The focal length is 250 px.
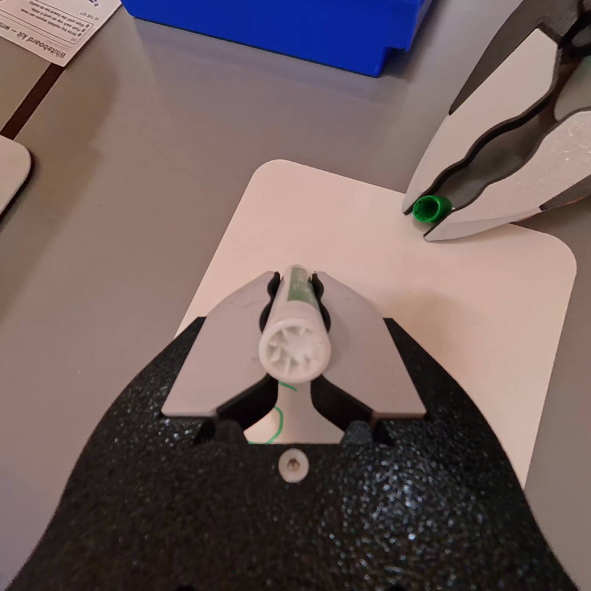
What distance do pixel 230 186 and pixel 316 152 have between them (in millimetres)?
75

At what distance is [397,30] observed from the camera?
0.169m

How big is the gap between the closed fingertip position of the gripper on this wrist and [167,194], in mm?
143

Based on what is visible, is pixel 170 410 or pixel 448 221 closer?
pixel 170 410

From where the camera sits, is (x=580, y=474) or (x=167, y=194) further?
(x=167, y=194)

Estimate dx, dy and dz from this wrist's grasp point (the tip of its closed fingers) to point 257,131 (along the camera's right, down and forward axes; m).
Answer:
(-0.032, -0.128, 0.066)

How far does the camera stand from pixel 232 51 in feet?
0.755

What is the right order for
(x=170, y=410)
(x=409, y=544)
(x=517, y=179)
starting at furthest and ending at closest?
(x=517, y=179) → (x=170, y=410) → (x=409, y=544)

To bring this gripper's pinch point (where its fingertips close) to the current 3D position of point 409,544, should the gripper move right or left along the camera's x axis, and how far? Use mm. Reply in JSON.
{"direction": "right", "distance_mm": 19}

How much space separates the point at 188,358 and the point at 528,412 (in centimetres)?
19.0

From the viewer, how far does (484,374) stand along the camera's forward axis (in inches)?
6.00

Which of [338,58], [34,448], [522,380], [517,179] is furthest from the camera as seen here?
[338,58]

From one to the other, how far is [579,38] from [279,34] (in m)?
0.200

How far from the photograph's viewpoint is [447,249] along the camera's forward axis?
0.170 meters

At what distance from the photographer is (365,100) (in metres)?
0.203

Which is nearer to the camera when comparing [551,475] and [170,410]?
[170,410]

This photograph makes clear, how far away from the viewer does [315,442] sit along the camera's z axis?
15.5cm

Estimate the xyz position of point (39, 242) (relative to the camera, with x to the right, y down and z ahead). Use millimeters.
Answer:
(-217, -45, 210)

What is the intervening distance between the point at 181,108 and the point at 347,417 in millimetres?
280

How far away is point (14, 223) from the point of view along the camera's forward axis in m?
0.217

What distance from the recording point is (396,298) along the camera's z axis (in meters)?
0.168

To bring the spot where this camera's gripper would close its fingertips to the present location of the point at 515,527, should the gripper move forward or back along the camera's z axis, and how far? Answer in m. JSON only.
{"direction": "back", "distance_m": 0.099}

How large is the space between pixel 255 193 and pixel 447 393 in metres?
0.183

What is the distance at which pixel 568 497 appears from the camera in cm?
13.5

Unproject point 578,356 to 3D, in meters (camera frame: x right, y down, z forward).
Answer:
(0.170, 0.037, 0.149)

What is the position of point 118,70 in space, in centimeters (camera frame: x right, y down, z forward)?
(-17.3, -21.9, 24.1)

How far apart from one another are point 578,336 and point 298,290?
0.185 metres
